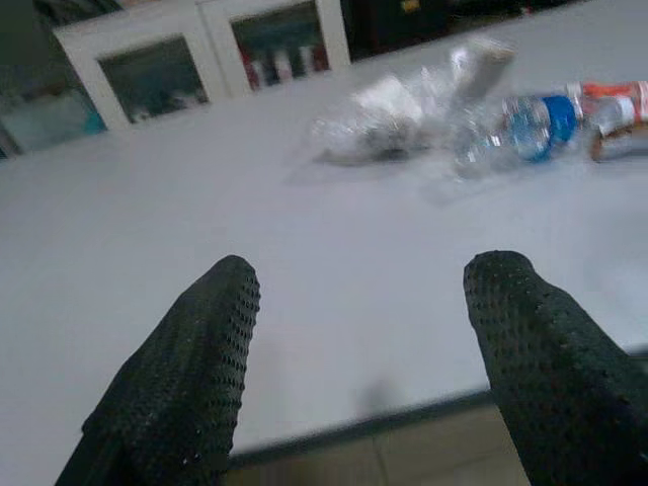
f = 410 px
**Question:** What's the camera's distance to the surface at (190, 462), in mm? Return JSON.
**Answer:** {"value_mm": 62}

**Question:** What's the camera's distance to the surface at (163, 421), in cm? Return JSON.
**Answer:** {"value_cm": 6}

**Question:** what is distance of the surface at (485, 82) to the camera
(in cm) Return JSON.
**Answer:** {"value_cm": 38}

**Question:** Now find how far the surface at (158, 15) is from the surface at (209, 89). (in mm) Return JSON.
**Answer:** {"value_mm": 202}

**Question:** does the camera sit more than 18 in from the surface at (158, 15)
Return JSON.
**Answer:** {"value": true}

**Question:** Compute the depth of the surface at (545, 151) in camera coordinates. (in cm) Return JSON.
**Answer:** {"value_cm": 33}

